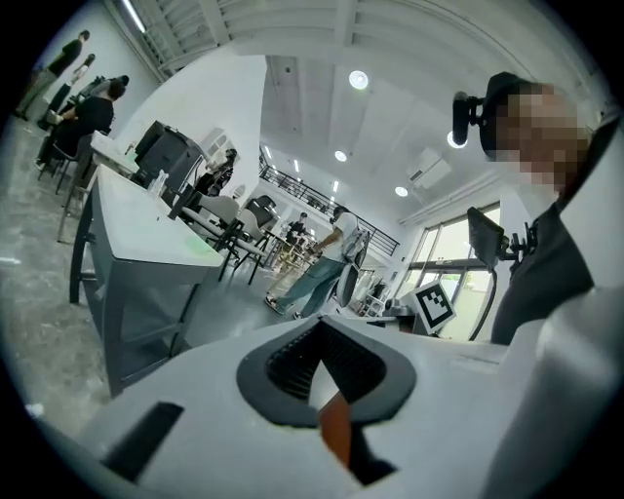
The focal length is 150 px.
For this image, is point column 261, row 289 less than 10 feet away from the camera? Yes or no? Yes.
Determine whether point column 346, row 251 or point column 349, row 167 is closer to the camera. Point column 346, row 251.
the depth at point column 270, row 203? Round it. 7 feet.
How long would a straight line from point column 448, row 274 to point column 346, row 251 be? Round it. 13 feet.
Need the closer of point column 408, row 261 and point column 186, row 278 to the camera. Point column 186, row 278.
